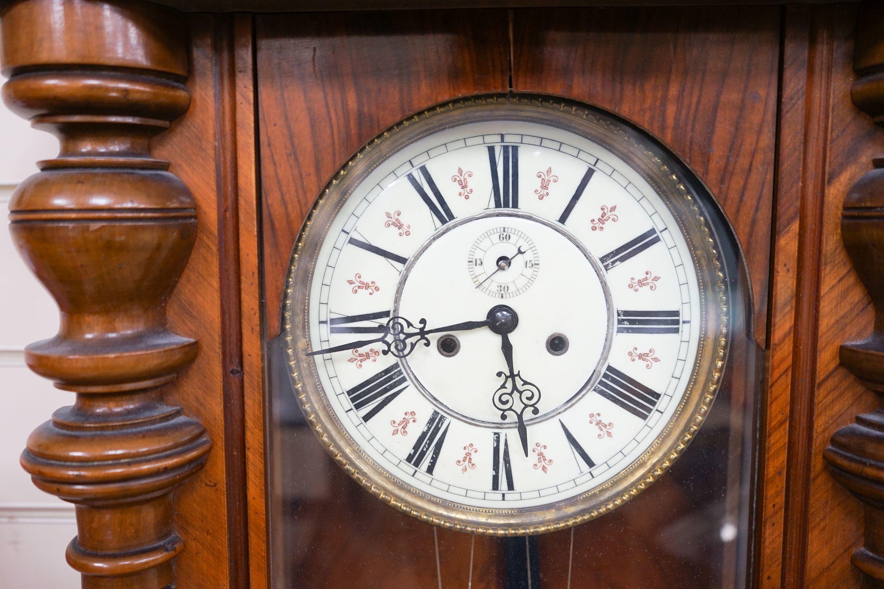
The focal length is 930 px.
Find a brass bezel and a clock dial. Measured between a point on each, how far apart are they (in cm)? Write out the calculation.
Brass bezel: pixel (707, 302), depth ≈ 38.6 cm
Clock dial: pixel (508, 316), depth ≈ 38.4 cm
Gap across the image ≈ 8.3 cm
Depth gap = 38.6 - 38.4 = 0.2 cm
Straight-line distance = sqrt(gap across the image^2 + depth gap^2) = sqrt(8.3^2 + 0.2^2) = 8.3 cm
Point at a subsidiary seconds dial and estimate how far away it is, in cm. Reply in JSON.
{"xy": [503, 262], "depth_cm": 38.7}
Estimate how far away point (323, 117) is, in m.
0.38
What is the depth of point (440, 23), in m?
0.37
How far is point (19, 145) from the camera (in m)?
0.51
